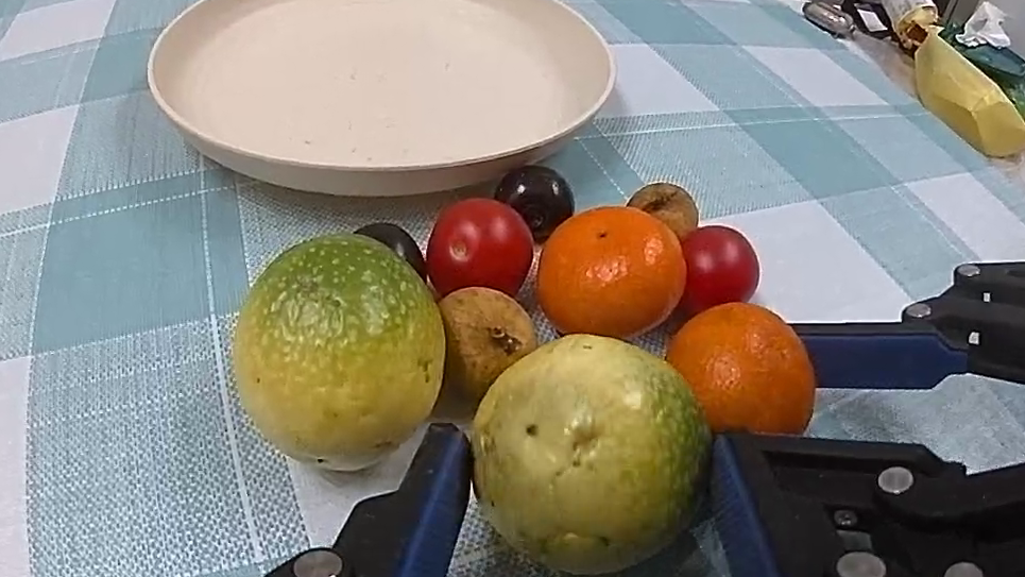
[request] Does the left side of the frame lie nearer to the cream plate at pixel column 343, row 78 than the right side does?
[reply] Yes.
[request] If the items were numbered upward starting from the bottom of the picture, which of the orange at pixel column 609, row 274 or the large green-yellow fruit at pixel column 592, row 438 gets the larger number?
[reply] The orange.
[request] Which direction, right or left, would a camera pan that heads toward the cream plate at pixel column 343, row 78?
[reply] Left.
